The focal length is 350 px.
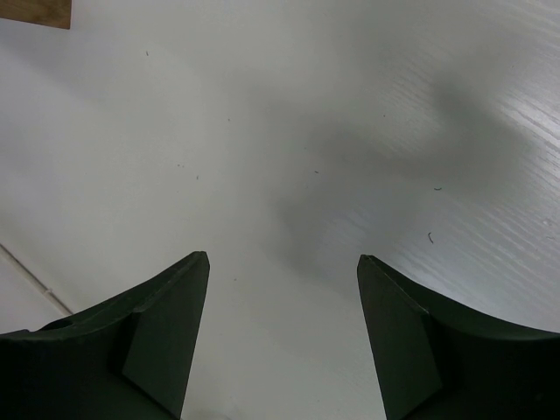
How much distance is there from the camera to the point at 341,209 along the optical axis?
207mm

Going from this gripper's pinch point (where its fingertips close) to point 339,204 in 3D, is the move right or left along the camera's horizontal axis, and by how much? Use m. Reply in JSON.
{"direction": "right", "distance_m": 0.034}

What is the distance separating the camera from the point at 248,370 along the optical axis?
0.942 ft

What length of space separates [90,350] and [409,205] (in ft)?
0.55

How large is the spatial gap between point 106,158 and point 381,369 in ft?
0.88

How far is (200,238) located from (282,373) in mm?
124

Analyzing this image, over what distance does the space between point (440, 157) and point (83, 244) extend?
1.076 feet

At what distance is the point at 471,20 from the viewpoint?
0.15 m

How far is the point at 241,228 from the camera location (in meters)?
0.24

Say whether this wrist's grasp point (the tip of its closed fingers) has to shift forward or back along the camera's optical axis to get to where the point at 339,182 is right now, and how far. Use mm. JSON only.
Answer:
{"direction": "forward", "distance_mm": 53}

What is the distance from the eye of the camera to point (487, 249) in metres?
0.18

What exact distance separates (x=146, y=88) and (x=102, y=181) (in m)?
0.10

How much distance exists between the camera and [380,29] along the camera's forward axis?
16.9 cm

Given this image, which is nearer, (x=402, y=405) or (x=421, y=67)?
(x=402, y=405)

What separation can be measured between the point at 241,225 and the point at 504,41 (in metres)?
0.18

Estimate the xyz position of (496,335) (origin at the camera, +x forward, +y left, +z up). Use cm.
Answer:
(6.4, -4.0, -2.3)

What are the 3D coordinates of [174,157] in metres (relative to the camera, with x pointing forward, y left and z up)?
(0.252, 0.082, 0.042)

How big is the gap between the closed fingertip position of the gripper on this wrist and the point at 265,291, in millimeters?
110

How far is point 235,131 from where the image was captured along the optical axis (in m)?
0.22

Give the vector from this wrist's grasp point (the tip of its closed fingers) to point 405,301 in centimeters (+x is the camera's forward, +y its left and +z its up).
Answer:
(-5.7, -3.5, -0.2)

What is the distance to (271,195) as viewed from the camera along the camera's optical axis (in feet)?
0.74

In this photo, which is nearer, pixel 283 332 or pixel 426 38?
pixel 426 38

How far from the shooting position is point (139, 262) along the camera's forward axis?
0.31m

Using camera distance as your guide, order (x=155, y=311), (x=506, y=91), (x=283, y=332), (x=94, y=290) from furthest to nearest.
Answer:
(x=94, y=290)
(x=283, y=332)
(x=506, y=91)
(x=155, y=311)

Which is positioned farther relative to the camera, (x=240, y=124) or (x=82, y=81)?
(x=82, y=81)

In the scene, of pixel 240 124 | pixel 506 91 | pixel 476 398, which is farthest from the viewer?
pixel 240 124

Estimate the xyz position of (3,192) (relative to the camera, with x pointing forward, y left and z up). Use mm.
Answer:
(376, 313, 24)
